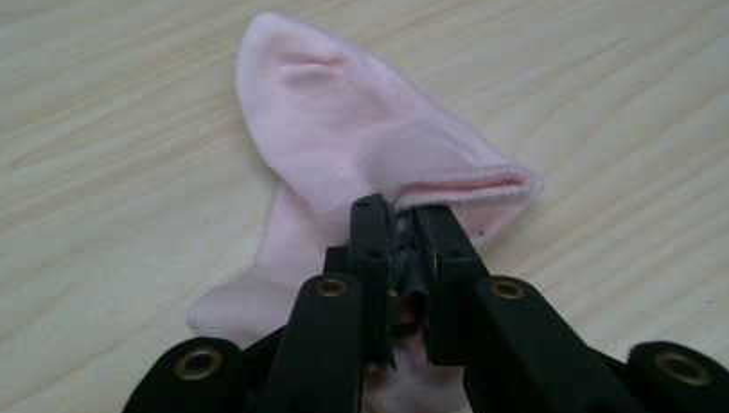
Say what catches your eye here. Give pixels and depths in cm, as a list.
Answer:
- pink sock [361,148]: 10.5 cm

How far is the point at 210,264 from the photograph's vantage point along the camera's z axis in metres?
0.11

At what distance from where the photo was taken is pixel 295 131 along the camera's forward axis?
0.10m

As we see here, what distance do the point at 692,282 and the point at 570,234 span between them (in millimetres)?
36

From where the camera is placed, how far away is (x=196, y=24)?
142 millimetres

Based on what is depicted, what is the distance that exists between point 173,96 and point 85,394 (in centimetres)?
9.2

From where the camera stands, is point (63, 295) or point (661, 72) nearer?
point (63, 295)

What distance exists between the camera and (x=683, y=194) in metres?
0.12

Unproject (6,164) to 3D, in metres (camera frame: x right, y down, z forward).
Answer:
(-0.113, -0.013, 0.122)

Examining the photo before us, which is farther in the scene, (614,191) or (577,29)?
(577,29)

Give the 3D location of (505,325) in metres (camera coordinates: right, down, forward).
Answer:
(0.022, 0.019, 0.061)

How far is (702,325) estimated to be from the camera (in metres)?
0.11

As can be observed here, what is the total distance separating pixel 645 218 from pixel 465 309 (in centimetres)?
8.0

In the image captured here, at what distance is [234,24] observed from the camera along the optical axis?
0.14 metres

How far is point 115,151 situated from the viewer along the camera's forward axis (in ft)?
0.41

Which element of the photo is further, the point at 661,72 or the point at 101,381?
the point at 661,72

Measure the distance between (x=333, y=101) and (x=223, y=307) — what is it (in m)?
0.06

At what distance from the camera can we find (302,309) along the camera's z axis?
0.07m
